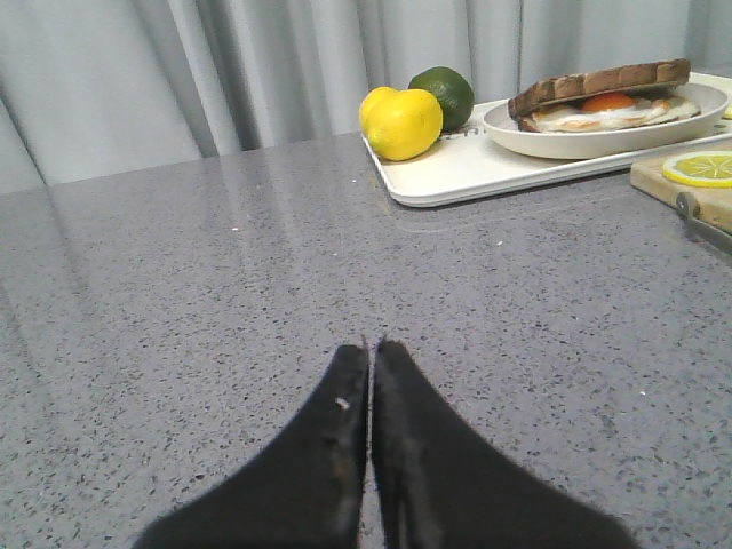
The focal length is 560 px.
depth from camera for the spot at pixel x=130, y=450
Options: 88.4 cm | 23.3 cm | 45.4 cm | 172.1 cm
23.3 cm
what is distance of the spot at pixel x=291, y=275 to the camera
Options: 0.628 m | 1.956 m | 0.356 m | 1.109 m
0.356 m
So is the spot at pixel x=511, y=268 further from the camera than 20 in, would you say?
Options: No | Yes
No
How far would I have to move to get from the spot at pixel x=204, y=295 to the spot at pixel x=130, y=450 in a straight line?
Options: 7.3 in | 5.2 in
5.2 in
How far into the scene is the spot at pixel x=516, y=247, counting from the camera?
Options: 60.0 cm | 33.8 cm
33.8 cm
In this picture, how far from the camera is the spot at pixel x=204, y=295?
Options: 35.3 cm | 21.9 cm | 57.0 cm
35.3 cm
